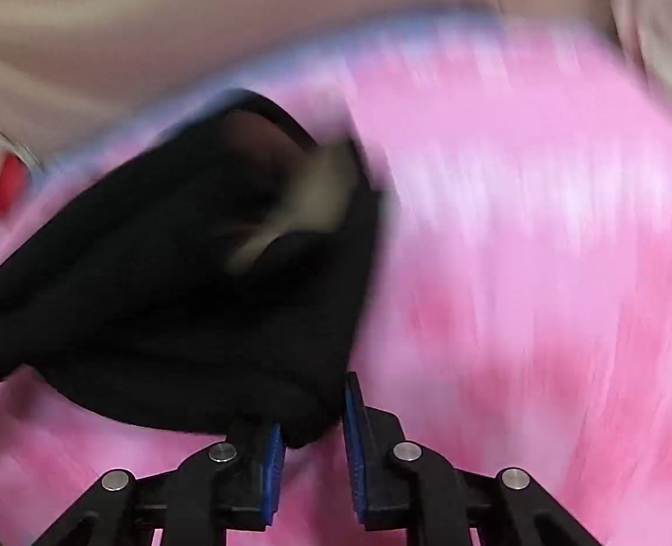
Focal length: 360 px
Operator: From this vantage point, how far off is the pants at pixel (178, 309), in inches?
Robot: 6.8 inches.
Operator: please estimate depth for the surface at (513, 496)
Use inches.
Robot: 2.3 inches.
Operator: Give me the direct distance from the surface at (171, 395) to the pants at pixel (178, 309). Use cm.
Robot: 4.5 centimeters.
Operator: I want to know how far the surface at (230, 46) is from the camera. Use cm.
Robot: 43.9 centimeters.
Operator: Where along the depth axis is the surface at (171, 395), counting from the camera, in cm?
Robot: 15.2 centimeters.
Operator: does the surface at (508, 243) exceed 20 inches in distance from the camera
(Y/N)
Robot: N.
